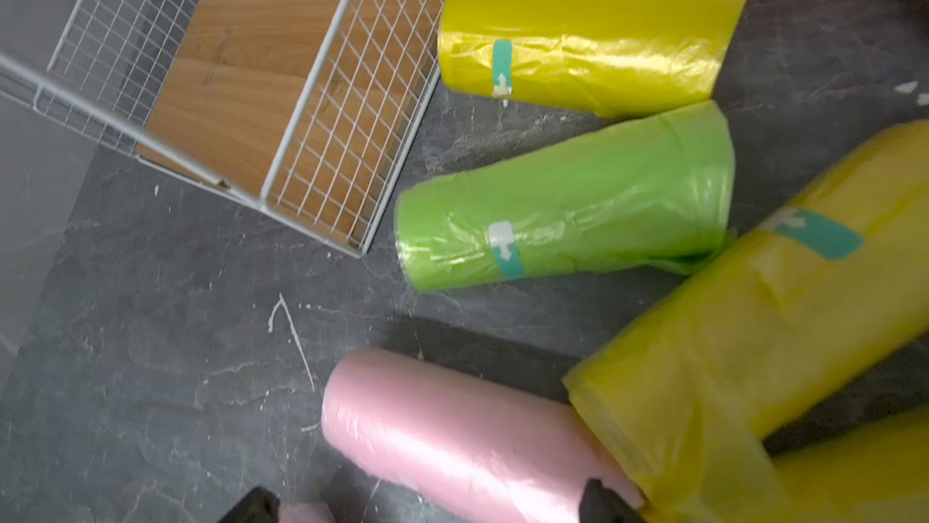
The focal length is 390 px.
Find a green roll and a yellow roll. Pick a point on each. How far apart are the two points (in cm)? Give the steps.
Green roll: pixel (617, 199), depth ≈ 14.5 cm
Yellow roll: pixel (610, 47), depth ≈ 16.3 cm
Difference across the image ≈ 6.4 cm
Depth difference = 16.3 - 14.5 = 1.8 cm
Distance = sqrt(difference across the image^2 + depth difference^2) = sqrt(6.4^2 + 1.8^2) = 6.6 cm
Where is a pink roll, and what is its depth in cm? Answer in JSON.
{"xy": [494, 449], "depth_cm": 15.0}
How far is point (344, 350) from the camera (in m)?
0.237
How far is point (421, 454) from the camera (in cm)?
16.2
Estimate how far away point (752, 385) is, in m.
0.116
